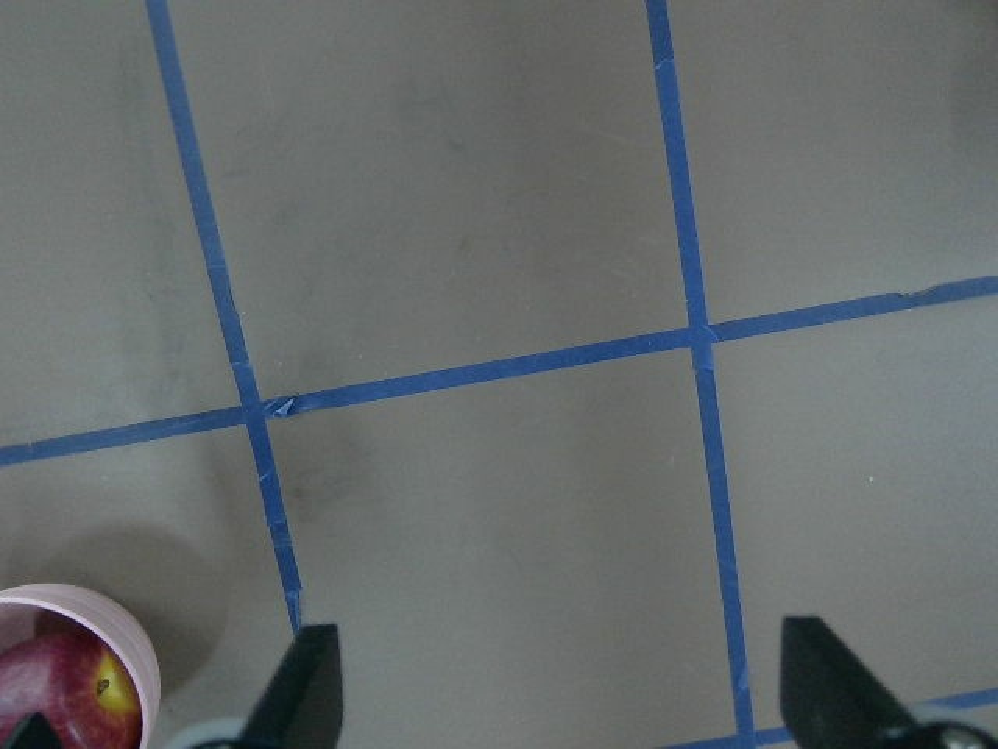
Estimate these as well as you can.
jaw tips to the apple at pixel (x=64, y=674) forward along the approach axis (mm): 167
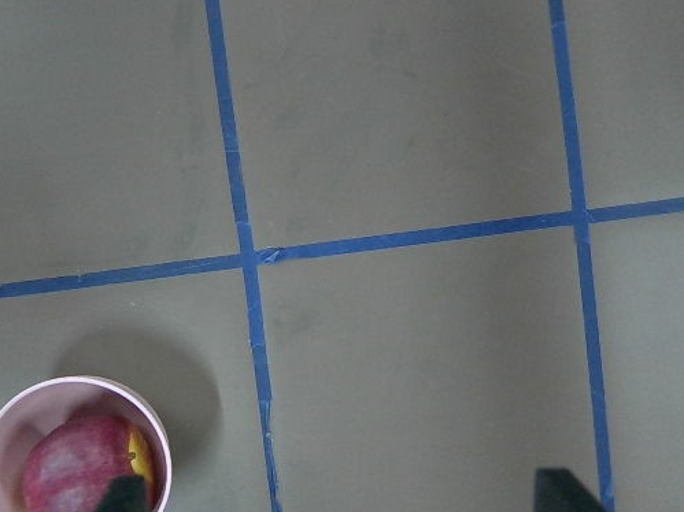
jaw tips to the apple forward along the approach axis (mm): 214
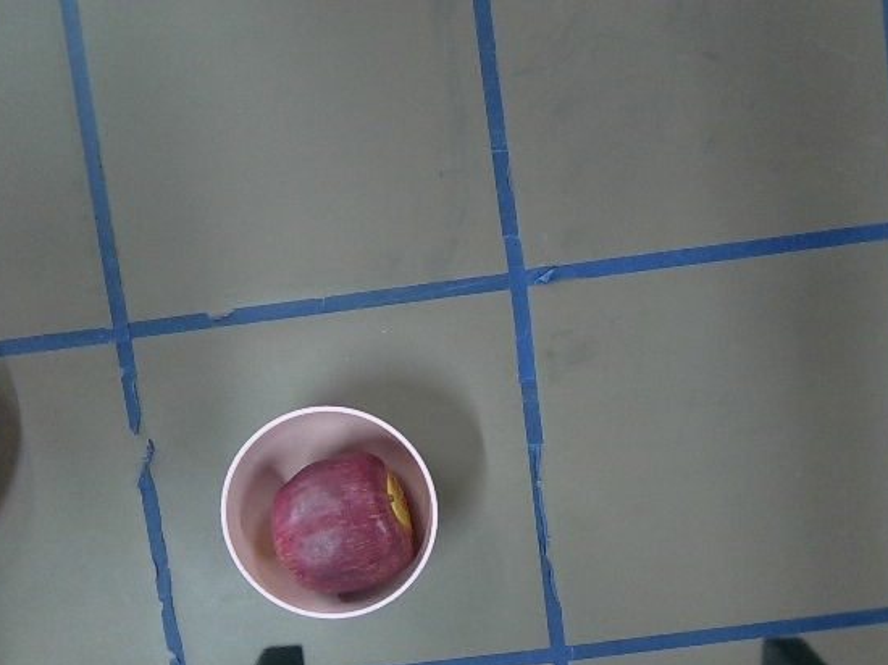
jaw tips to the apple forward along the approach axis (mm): 232
